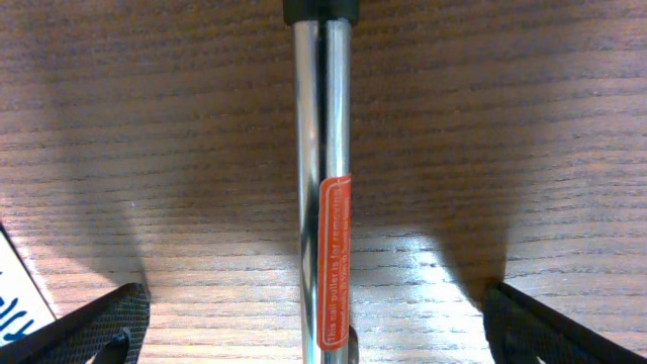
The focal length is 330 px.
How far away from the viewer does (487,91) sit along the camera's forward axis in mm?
73

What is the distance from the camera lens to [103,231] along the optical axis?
94 millimetres

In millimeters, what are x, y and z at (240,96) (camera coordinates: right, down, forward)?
(-20, -20, 76)

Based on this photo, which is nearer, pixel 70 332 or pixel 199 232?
pixel 70 332

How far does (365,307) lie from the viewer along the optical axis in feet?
0.327

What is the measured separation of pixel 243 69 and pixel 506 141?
0.208ft

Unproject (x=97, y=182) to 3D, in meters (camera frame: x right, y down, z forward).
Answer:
(-0.061, 0.000, 0.087)

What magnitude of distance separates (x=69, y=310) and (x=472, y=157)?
13.2cm

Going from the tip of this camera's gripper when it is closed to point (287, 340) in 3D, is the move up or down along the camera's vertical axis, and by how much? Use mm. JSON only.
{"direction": "down", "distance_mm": 18}

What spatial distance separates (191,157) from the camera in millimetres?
83

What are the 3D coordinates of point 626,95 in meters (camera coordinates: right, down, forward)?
(0.066, -0.019, 0.071)

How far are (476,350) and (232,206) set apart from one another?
89 mm

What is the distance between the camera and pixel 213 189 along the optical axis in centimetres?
8.6

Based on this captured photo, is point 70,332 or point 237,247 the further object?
point 237,247

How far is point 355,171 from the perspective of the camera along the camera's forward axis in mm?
82

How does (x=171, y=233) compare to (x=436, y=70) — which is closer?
(x=436, y=70)

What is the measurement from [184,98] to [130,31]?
1.7 cm

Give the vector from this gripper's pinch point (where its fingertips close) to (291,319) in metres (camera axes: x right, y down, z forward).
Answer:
(-0.010, 0.009, 0.008)

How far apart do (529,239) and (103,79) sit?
0.114 meters

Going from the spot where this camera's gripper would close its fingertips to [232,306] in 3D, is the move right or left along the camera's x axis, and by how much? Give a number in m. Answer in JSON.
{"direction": "left", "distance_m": 0.028}

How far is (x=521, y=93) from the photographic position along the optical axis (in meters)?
0.073

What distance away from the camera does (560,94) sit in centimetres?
7.2

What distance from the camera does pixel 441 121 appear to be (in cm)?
7.6

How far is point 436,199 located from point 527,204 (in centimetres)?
2.3

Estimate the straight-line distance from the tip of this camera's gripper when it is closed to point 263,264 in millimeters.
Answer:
20
